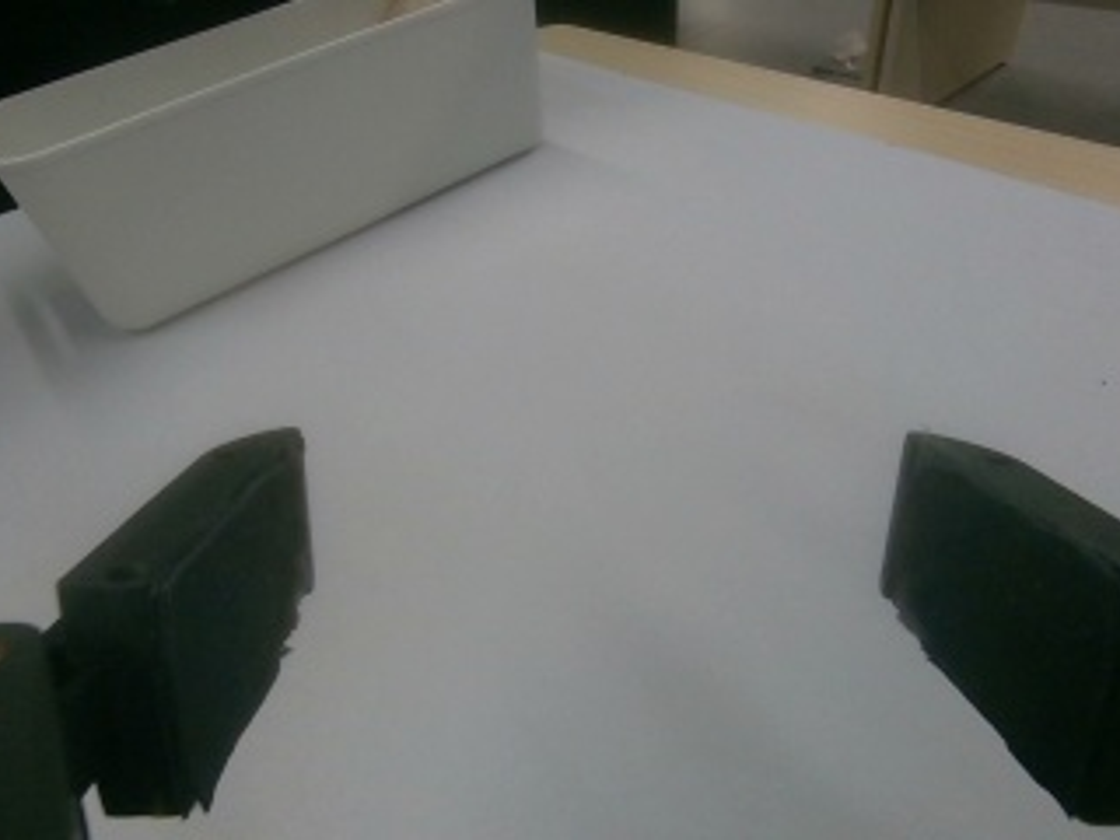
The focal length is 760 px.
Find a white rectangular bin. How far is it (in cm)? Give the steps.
Location: (222, 148)
Endpoints: (35, 226), (533, 58)
Span in pixels = sqrt((533 - 35)**2 + (226 - 58)**2) = 526 px
Real span ~ 25.6 cm
Distance = focal length * real span / span in pixels = 760 * 25.6 / 526 = 37.0 cm
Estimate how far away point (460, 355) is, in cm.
31.7
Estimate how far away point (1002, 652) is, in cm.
7.7
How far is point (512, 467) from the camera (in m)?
0.27
